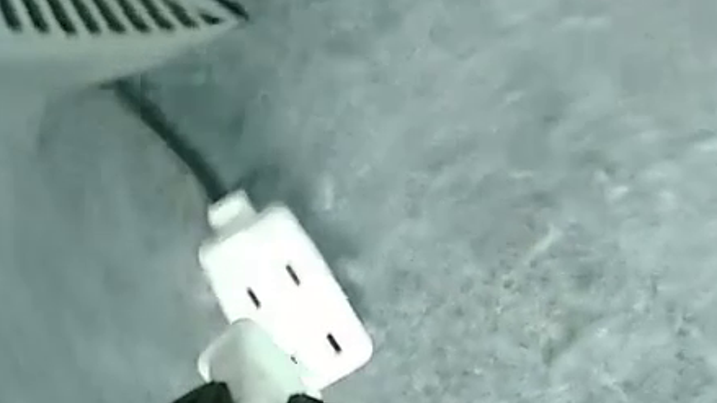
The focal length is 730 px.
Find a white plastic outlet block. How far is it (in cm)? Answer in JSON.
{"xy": [283, 289], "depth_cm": 20.1}
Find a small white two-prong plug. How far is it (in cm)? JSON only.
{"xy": [247, 371], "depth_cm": 13.5}
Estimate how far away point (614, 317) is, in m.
0.22
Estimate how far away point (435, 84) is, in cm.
21.2
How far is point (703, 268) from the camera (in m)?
0.22
